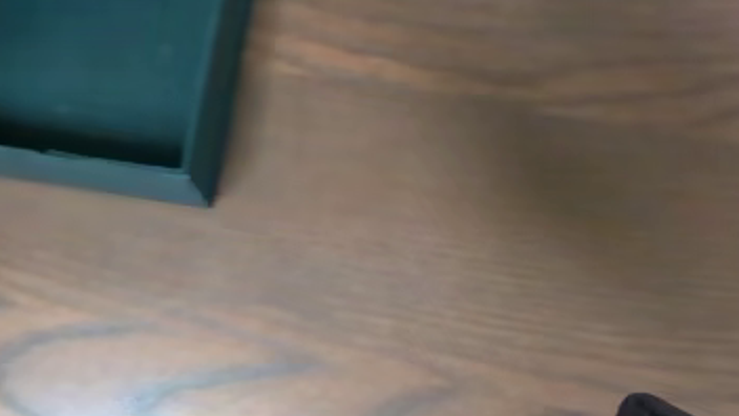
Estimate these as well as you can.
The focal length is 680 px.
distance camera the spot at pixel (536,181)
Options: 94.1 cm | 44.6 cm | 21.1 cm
44.6 cm
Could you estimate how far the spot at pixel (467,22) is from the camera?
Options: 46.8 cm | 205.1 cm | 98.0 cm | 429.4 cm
46.8 cm
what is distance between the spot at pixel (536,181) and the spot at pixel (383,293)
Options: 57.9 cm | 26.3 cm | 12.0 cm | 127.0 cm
12.0 cm
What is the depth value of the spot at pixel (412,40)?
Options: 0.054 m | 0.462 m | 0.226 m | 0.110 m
0.462 m
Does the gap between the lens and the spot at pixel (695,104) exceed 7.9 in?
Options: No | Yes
Yes
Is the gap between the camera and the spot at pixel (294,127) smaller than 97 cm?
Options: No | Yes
Yes
